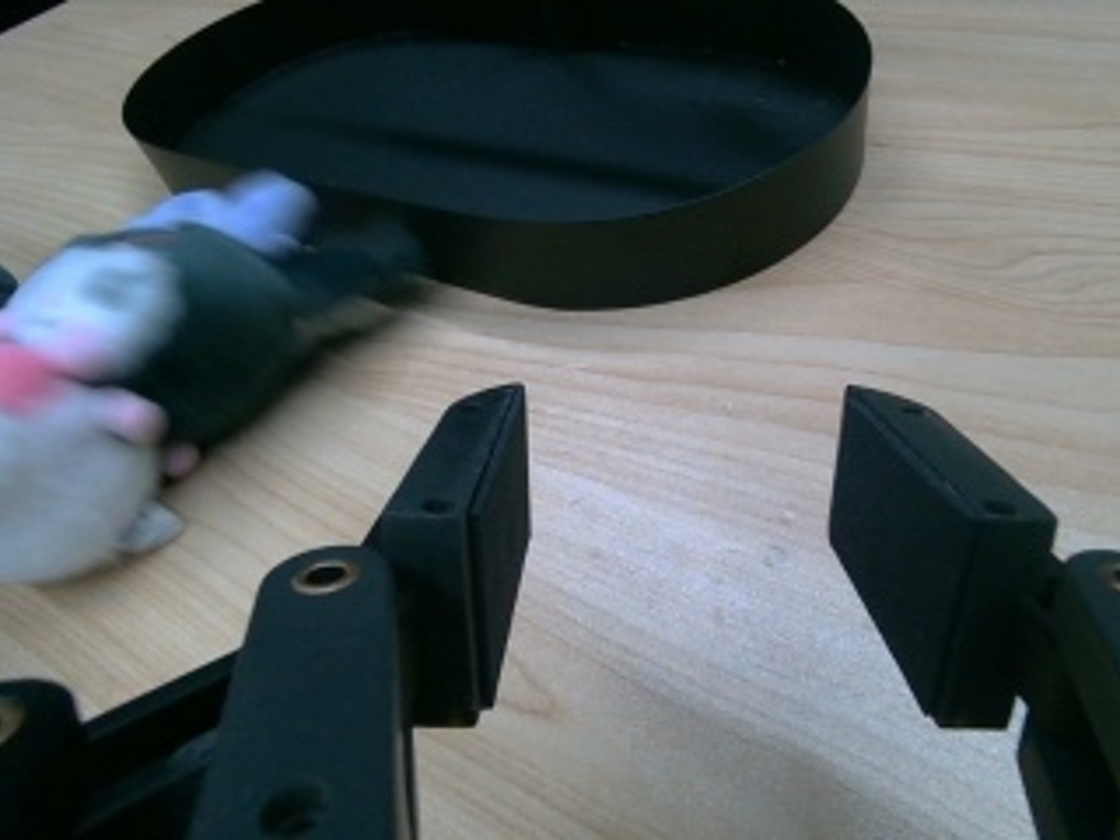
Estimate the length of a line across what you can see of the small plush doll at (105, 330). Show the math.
Real size ~ 5.8 cm
Edge pixels: (52, 256), (199, 461)
Size in the image = sqrt((199 - 52)**2 + (461 - 256)**2) = 252 px
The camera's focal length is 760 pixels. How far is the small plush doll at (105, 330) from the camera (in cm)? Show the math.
Distance from the camera = focal length * real size / size in the image = 760 * 5.8 / 252 = 17.5 cm
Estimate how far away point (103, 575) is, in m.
0.179
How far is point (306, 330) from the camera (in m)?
0.201
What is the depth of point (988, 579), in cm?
7.3
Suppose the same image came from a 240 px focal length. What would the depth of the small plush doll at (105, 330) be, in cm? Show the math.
Distance from the camera = focal length * real size / size in the image = 240 * 5.8 / 252 = 5.5 cm
